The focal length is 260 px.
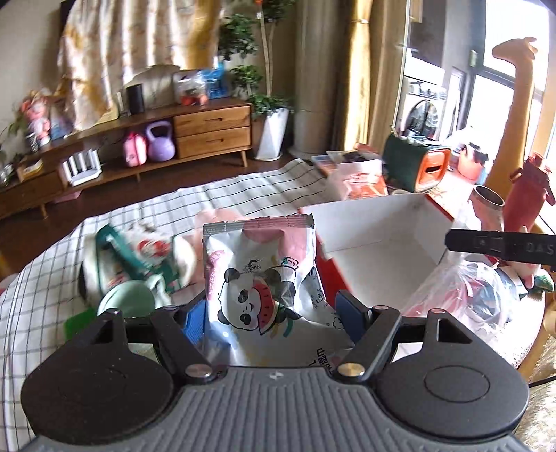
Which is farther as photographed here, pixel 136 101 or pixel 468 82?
pixel 468 82

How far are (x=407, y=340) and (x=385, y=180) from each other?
0.688 meters

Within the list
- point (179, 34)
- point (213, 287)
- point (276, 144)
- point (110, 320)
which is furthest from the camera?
point (276, 144)

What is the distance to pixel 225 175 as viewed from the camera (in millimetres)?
1729

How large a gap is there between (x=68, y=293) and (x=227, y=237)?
423 mm

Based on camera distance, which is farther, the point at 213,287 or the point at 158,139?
the point at 158,139

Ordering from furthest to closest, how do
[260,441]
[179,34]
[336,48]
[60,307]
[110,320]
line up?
[336,48] > [179,34] > [60,307] > [110,320] > [260,441]

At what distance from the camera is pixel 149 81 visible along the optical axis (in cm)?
145.5

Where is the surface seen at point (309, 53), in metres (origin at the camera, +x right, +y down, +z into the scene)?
(0.234, -1.224, 1.472)

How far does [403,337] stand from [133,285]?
0.327 meters

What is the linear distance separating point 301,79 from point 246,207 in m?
1.503

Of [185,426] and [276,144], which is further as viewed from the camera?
[276,144]

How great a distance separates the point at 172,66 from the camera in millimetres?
1452

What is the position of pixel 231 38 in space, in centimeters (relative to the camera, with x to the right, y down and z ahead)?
(-27.6, -123.3, 130.8)

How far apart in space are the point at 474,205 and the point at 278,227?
50.4 cm

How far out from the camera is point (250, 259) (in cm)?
14.3

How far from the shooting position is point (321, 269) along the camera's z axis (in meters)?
0.332

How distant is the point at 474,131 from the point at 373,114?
5.372ft

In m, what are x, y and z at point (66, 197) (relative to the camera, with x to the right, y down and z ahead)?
(-1.538, -0.250, 1.446)

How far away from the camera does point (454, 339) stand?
0.230 feet

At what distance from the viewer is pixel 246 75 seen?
1537 millimetres

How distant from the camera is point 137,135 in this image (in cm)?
140.8

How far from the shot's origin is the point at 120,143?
1.585 meters
